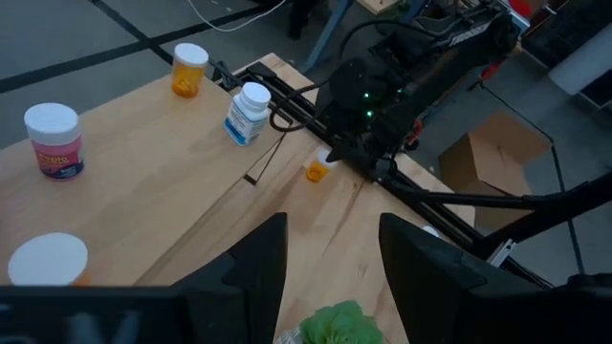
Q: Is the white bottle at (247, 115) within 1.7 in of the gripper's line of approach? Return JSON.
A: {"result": false}
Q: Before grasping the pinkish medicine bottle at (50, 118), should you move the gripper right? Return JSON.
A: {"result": false}
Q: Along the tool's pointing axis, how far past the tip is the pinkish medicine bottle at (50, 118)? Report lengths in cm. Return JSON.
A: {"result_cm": 17.8}
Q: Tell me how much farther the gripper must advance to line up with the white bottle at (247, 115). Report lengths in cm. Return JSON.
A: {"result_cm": 32.0}
